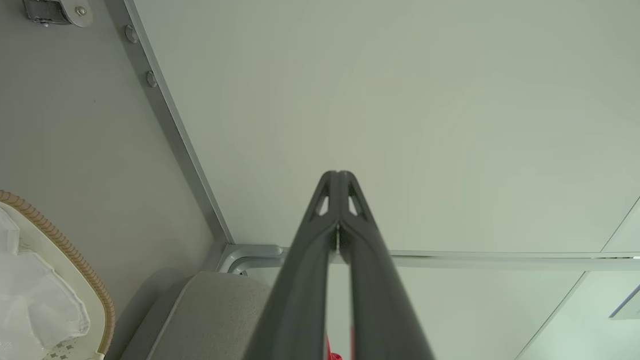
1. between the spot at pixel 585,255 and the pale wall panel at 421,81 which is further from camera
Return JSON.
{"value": "spot at pixel 585,255"}
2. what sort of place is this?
indoors, by some pale panels
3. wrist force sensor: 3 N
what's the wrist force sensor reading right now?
3 N
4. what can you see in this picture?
there's a dark gripper, pale panels with metal edging, a grey padded thing, a basket with a white liner and a bit of something red.
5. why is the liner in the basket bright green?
it isn't green, the liner in the basket is white.
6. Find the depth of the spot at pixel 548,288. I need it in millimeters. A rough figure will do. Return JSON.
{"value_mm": 838}
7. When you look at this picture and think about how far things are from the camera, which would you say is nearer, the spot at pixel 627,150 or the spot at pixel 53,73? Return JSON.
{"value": "spot at pixel 53,73"}
